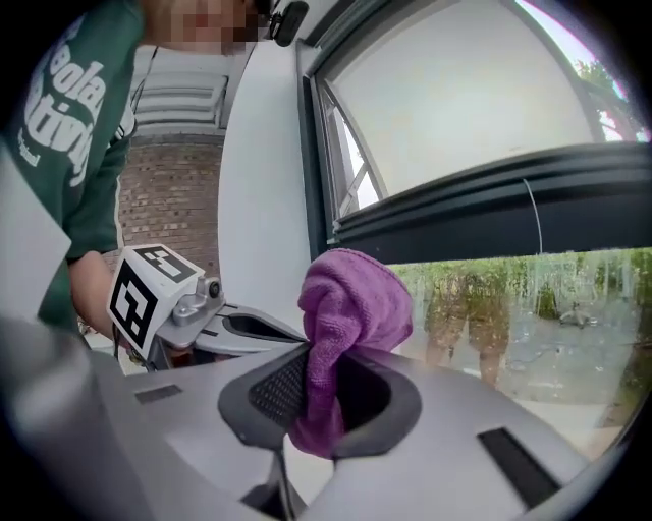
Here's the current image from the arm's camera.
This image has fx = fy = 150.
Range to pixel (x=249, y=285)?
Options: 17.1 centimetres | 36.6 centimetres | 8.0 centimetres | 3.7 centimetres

36.6 centimetres

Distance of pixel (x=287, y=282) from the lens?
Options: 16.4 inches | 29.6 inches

16.4 inches

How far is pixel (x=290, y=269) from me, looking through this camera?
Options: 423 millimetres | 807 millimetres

423 millimetres

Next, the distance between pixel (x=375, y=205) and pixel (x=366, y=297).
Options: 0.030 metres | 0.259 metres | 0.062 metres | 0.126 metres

0.259 metres

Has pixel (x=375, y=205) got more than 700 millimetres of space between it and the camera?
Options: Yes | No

No

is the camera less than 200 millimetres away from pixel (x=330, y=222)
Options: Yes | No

No

